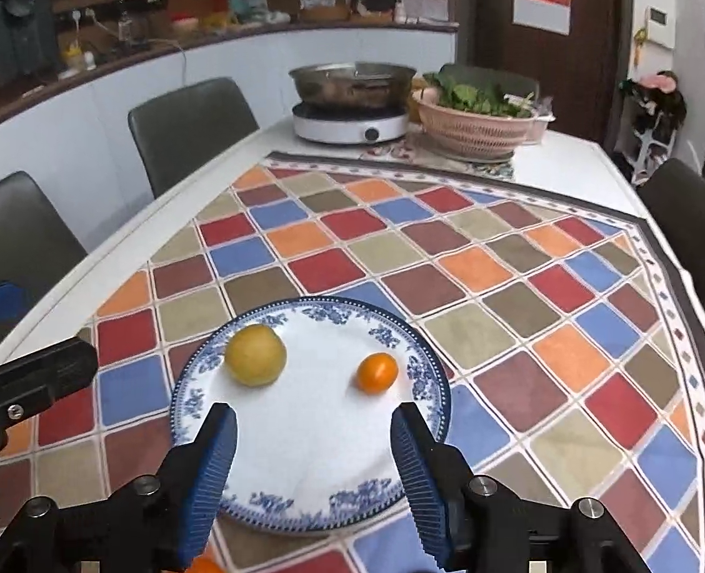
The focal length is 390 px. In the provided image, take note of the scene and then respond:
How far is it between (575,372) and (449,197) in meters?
0.334

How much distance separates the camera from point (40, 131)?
26.99 inches

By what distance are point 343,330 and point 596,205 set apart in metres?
0.544

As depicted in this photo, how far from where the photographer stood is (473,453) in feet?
0.846

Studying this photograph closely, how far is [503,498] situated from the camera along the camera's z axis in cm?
7.4

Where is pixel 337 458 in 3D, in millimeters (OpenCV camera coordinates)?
(-9, 121, 254)

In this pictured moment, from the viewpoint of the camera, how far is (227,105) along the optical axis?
0.901 meters

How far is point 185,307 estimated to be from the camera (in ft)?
1.247

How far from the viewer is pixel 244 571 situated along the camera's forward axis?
188 millimetres

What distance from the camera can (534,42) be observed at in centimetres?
168.3

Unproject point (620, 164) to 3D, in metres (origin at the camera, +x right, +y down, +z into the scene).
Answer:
(1.479, -0.678, 1.657)

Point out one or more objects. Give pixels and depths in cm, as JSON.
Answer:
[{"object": "steel pan", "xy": [350, 104], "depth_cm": 68.3}, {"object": "small orange", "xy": [377, 372], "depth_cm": 28.6}, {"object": "blue-and-white plate", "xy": [308, 516], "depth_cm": 21.2}, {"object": "yellow fruit", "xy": [255, 355], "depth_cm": 28.0}]

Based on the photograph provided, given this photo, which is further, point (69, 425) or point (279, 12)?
point (279, 12)

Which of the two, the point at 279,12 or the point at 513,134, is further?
the point at 279,12

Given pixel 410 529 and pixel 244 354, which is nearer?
pixel 410 529

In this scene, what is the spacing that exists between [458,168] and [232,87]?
654mm

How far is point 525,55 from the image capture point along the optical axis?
1.746 m

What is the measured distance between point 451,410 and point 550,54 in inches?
89.12
